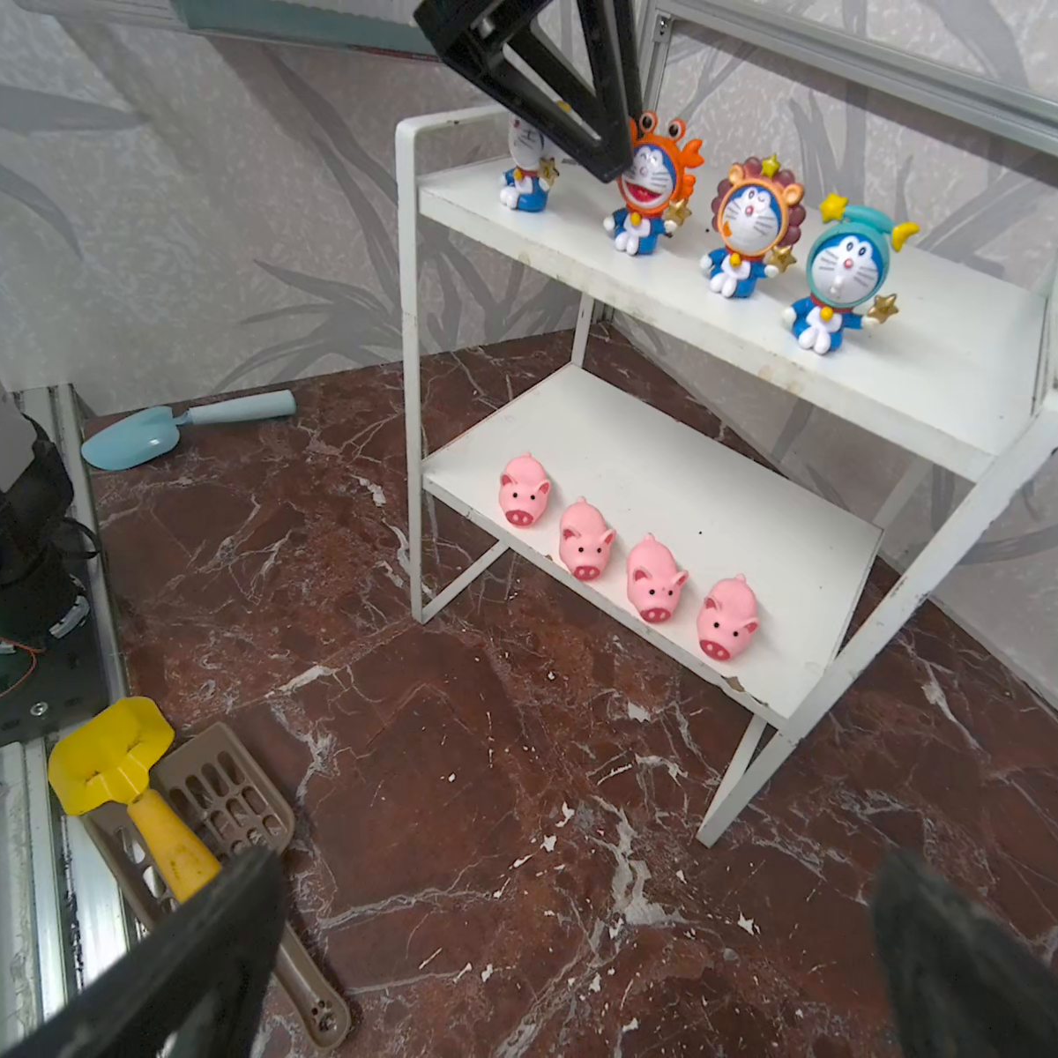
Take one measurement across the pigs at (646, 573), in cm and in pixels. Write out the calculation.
True size ≈ 3.9 cm
Edges: (629, 555), (676, 606)
Size in pixels = sqrt((676 - 629)^2 + (606 - 555)^2) = 69 px
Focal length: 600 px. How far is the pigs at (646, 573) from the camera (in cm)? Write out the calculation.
Distance from the camera = focal length * true size / size in pixels = 600 * 3.9 / 69 = 33.9 cm
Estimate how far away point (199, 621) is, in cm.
49.4
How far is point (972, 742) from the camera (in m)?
0.532
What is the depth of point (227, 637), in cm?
48.9
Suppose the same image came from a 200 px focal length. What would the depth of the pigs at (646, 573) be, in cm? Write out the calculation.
Distance from the camera = focal length * true size / size in pixels = 200 * 3.9 / 69 = 11.3 cm
